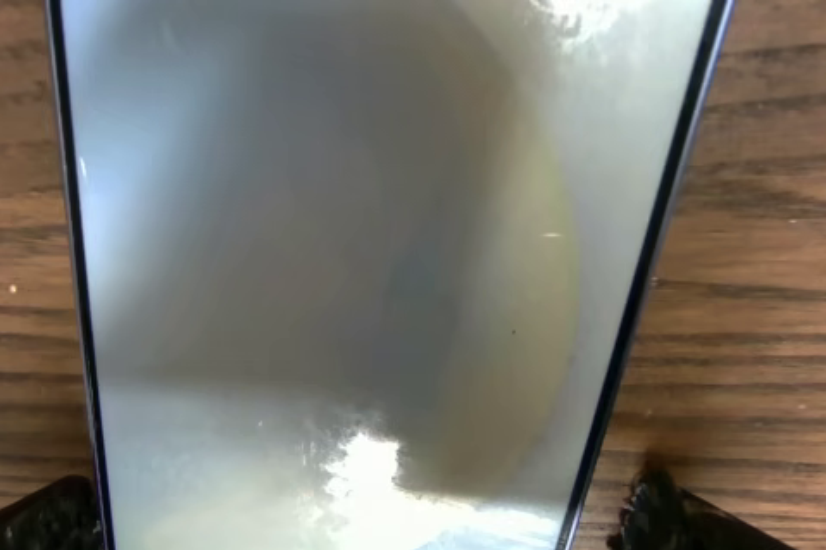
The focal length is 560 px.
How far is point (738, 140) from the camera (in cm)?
7.3
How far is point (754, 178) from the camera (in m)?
0.075
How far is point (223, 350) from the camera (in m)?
0.083
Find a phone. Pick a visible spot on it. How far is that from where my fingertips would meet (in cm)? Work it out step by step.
Where the fingertips would meet: at (368, 510), depth ≈ 9.5 cm
Phone: at (375, 171), depth ≈ 7.3 cm
Ahead = object depth - fingertip depth = 7.3 - 9.5 = -2.2 cm
Right of the fingertips ≈ 0.1 cm
Down from the fingertips ≈ -5.2 cm
Total distance = sqrt(ahead^2 + right^2 + down^2) = sqrt((-2.2)^2 + 0.1^2 + (-5.2)^2) = 5.6 cm
